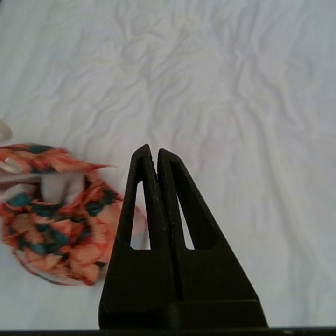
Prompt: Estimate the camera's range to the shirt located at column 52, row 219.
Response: The camera is 56.5 centimetres from the shirt located at column 52, row 219.

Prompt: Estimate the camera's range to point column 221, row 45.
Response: The camera is 66.8 centimetres from point column 221, row 45.

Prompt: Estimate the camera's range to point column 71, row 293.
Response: The camera is 57.1 centimetres from point column 71, row 293.

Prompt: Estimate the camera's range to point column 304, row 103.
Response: The camera is 59.7 centimetres from point column 304, row 103.

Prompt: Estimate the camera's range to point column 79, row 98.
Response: The camera is 69.5 centimetres from point column 79, row 98.

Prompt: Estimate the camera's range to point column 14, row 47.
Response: The camera is 76.5 centimetres from point column 14, row 47.

